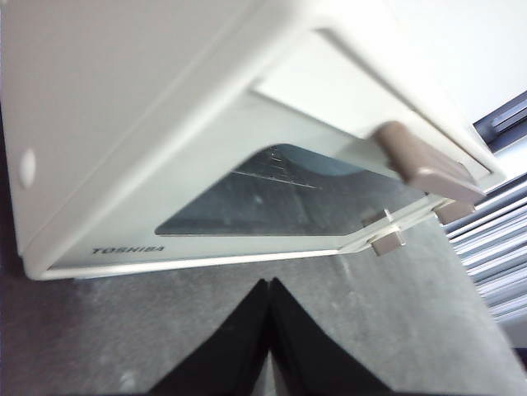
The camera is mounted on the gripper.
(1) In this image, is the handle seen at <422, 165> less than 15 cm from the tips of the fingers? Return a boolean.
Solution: True
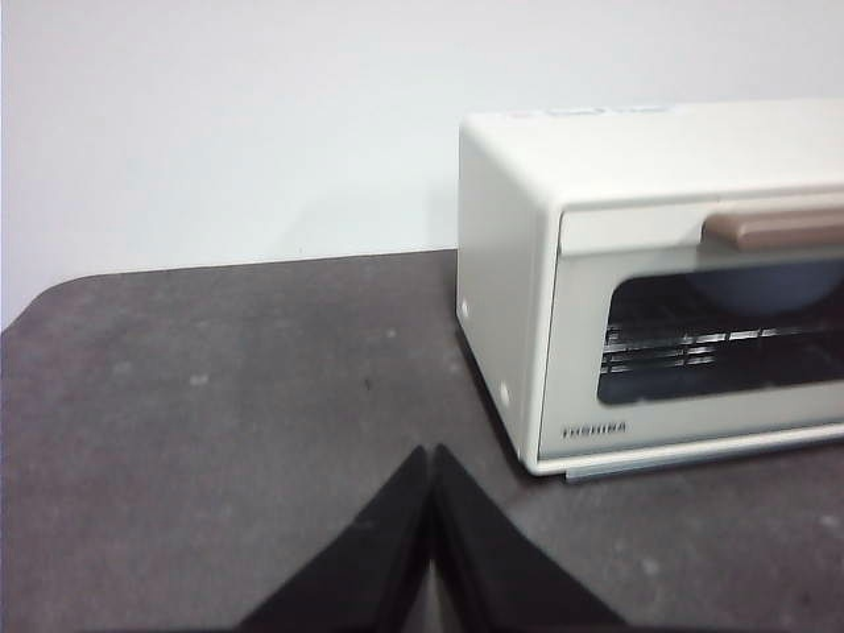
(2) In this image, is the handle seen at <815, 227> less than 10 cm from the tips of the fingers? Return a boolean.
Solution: False
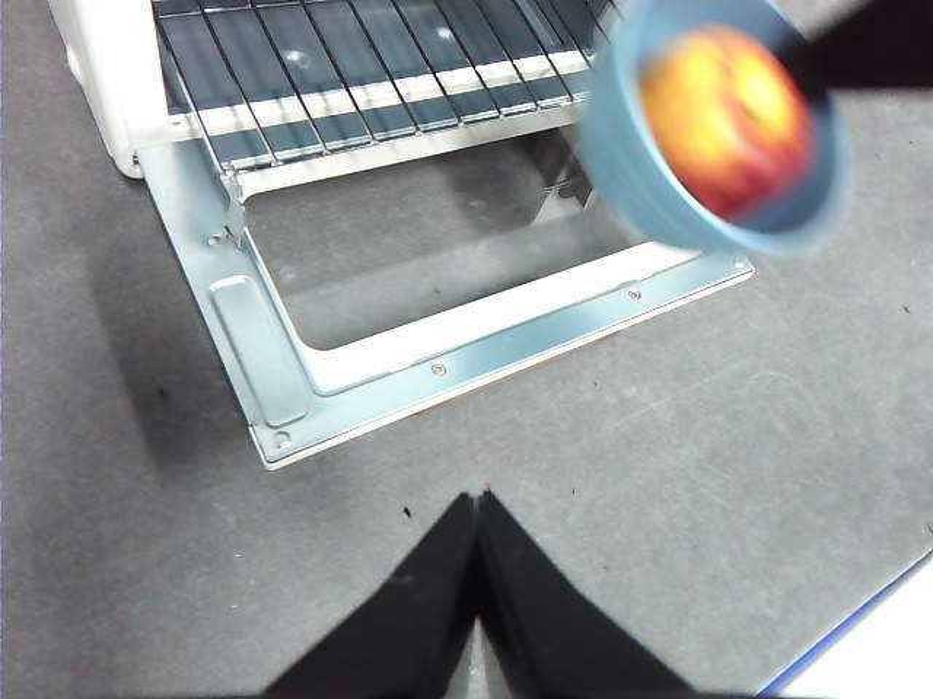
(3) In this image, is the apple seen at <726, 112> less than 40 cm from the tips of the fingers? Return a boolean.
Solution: True
